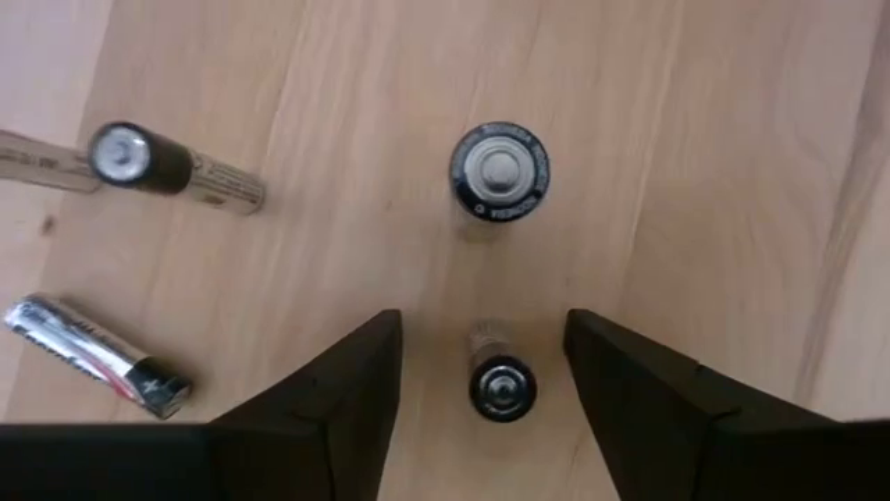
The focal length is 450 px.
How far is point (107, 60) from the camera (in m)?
0.116
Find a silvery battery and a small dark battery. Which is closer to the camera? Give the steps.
Silvery battery: at (42, 164), depth ≈ 10.0 cm
Small dark battery: at (498, 159), depth ≈ 6.2 cm
Comparison: 6.2 < 10.0
Closer to the camera: small dark battery
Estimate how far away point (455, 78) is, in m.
0.116
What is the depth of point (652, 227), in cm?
11.5
